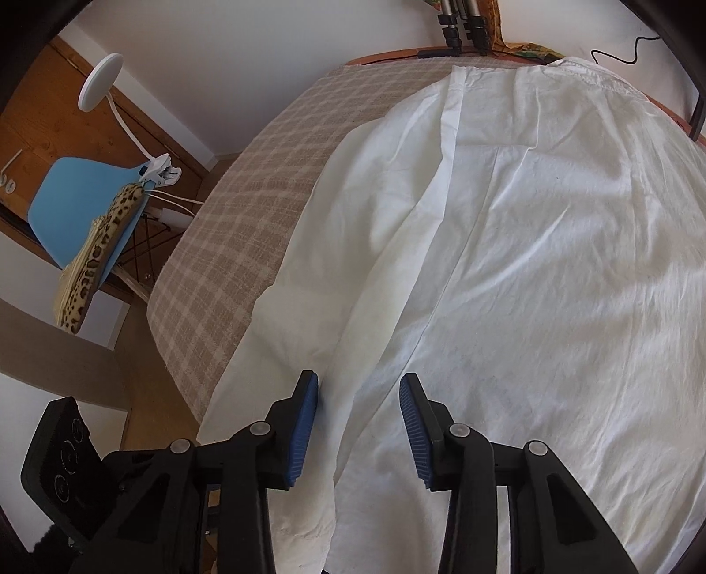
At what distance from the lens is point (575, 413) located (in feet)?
0.299

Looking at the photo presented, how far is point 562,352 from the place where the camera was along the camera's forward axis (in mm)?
105

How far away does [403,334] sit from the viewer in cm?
14.3

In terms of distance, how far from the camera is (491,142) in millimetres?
166

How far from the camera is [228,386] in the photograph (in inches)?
7.27

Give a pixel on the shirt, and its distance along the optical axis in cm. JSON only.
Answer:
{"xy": [551, 264], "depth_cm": 12.2}

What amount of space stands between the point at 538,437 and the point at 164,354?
13.54 inches

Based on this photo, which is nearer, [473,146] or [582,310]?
[582,310]

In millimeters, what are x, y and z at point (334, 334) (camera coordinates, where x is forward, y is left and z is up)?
(140, 11, -14)

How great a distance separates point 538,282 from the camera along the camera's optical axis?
12.2 cm

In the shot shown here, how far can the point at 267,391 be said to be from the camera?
168mm

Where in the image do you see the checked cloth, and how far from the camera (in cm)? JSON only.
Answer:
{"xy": [247, 212], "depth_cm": 26.9}

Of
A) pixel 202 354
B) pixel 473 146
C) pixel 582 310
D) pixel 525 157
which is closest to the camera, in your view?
pixel 582 310

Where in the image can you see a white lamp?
[99, 79]

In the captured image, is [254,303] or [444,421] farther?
[254,303]

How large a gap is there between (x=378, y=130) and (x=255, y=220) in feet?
0.484

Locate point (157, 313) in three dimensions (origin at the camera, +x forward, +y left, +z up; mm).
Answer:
(300, 269, -9)

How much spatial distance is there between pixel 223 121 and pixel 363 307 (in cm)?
127.3

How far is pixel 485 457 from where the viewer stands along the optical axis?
0.062 metres

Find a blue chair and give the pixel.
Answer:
(74, 207)
